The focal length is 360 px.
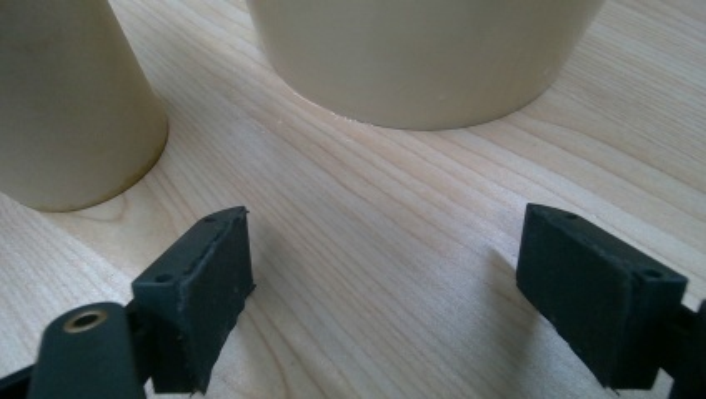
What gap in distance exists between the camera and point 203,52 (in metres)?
0.152

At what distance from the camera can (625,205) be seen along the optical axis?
0.114m

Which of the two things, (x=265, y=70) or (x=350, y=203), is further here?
(x=265, y=70)

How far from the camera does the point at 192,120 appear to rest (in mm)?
133

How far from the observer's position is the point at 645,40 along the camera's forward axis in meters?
0.154

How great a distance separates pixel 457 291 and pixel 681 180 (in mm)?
88

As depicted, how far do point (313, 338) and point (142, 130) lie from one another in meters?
0.083

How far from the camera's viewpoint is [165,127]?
129 mm

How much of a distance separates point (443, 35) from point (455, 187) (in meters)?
0.046

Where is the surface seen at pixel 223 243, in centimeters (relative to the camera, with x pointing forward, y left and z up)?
(7.3, 2.6, -0.9)

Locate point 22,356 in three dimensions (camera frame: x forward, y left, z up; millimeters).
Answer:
(93, 85, -41)

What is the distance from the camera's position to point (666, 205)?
0.375 feet

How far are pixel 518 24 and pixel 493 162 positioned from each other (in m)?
0.044

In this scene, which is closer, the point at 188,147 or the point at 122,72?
the point at 122,72

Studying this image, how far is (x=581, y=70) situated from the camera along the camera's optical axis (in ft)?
0.475

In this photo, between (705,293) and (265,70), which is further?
(265,70)

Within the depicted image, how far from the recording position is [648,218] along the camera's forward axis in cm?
11.2

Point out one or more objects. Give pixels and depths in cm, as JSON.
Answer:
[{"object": "small paper cup", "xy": [67, 100], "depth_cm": 8.8}, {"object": "beige container", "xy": [425, 57], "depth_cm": 10.3}]
